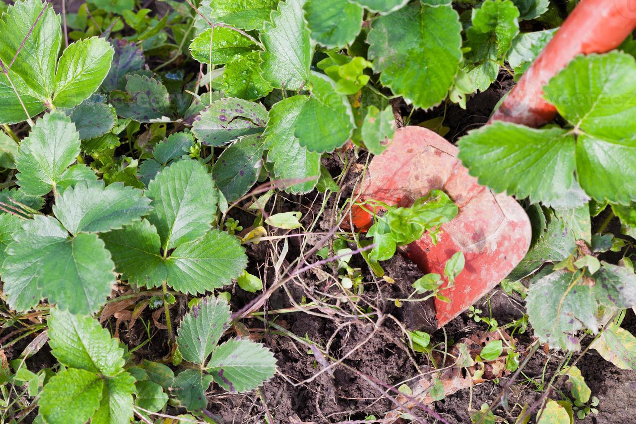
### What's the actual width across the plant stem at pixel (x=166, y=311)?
0.3 centimeters.

